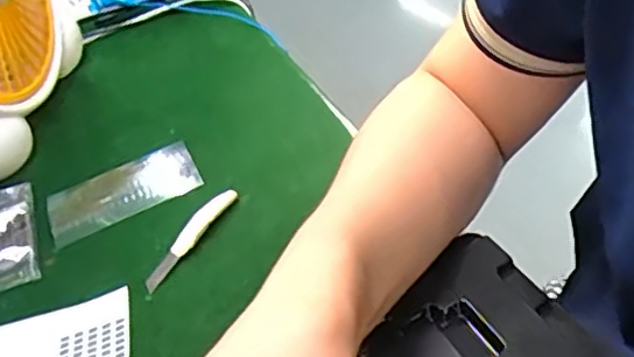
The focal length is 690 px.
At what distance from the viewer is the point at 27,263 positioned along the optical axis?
0.47 meters

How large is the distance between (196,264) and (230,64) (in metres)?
0.24

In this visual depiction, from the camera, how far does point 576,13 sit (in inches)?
12.02

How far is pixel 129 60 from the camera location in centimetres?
65.4

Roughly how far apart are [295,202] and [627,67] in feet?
0.87

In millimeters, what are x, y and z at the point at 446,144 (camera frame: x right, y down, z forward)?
(67, -18, 353)

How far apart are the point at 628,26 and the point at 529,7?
0.183 feet

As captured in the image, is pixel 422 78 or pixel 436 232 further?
pixel 422 78

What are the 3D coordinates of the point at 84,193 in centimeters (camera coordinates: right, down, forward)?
(-17.3, 1.1, 52.6)

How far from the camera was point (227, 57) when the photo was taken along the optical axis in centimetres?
63.8

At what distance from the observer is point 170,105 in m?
0.60

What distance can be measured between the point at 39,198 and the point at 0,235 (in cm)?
3.7

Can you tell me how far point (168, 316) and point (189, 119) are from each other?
203 mm

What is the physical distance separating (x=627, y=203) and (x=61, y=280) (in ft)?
1.14

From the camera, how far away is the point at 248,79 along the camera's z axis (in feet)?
2.00

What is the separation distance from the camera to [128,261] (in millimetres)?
460

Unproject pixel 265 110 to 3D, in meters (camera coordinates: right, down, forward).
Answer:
(-0.042, -0.056, 0.571)

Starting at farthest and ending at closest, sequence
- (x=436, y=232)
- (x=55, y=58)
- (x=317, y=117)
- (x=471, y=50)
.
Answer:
(x=55, y=58) → (x=317, y=117) → (x=471, y=50) → (x=436, y=232)

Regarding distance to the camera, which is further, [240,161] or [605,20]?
[240,161]

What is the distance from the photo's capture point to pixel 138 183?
0.52 m

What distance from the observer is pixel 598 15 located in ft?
0.93

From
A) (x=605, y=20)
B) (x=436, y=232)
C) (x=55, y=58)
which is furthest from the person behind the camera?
(x=55, y=58)

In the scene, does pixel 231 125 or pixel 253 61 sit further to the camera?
pixel 253 61
